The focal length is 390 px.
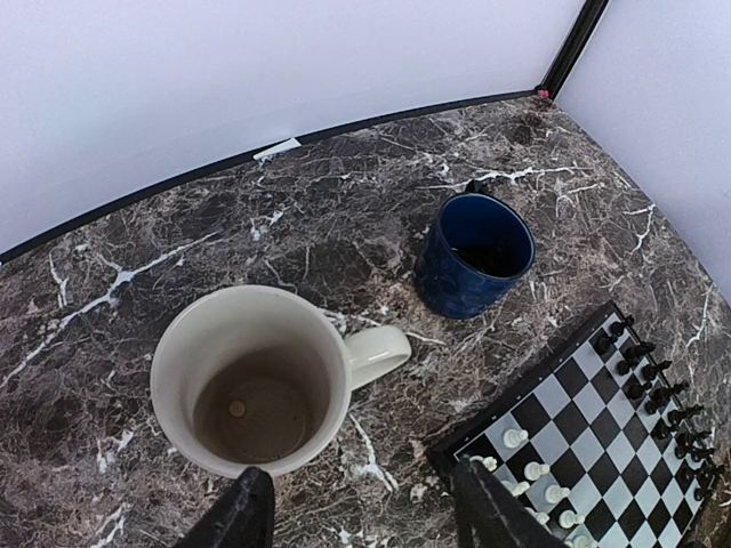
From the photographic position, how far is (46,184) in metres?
0.306

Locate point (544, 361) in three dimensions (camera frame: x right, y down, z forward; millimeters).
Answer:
(178, 81, 337)

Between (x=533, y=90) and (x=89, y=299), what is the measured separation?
80.8 cm

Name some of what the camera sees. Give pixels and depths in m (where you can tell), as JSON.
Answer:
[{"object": "white mug", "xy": [257, 388], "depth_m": 0.285}, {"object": "dark blue cup", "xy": [473, 254]}]

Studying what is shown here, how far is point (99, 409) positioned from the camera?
261mm

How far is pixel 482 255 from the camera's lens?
36.8cm

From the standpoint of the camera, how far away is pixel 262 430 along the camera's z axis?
0.889 ft

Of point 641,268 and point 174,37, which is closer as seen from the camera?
point 174,37

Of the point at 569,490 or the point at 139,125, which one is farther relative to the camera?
the point at 139,125

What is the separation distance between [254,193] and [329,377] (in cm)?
25.8

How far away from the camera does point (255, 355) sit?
0.826 ft

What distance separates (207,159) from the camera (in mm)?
420

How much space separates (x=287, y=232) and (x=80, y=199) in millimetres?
238

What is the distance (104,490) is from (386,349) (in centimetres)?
24.8

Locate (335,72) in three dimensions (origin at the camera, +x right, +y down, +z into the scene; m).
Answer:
(-0.024, -0.239, 0.419)

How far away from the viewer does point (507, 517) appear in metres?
0.063

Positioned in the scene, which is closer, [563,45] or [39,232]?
[39,232]

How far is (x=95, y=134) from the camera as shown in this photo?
1.001 ft
